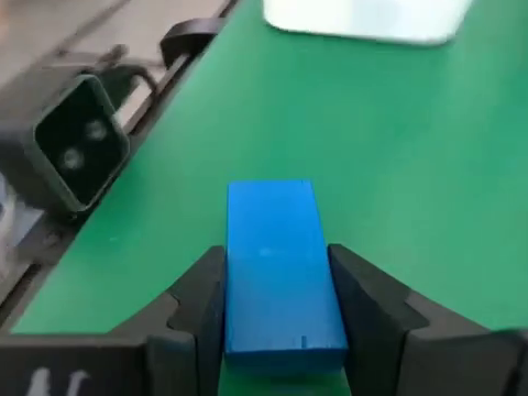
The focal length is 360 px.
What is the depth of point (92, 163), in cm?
14.2
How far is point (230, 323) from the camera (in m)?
0.084
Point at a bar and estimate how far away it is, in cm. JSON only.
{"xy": [281, 270], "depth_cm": 9.3}
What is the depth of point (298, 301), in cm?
8.7
